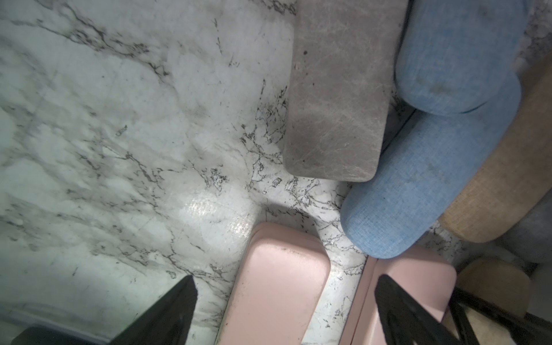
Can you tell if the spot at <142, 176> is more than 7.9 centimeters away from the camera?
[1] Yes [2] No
[1]
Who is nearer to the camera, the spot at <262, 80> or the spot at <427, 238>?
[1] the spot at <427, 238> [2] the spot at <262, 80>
[2]
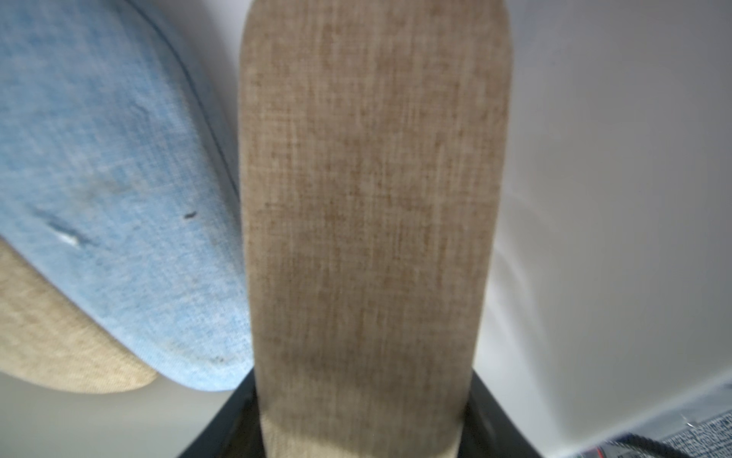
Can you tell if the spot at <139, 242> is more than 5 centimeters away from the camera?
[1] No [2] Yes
[2]
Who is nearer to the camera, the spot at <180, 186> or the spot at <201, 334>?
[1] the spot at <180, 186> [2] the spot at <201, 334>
[1]
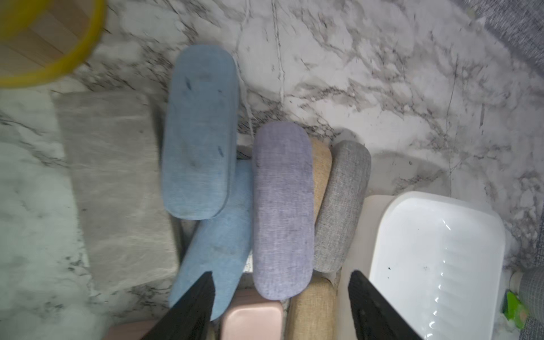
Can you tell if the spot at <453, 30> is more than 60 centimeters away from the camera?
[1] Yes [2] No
[2]
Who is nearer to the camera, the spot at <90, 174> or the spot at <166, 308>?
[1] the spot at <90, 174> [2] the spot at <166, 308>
[1]
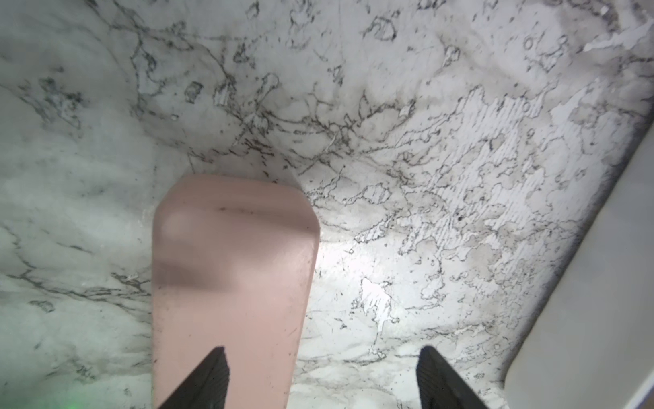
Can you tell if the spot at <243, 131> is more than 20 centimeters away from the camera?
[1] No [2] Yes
[1]
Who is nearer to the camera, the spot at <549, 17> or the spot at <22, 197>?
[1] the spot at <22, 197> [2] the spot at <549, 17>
[1]
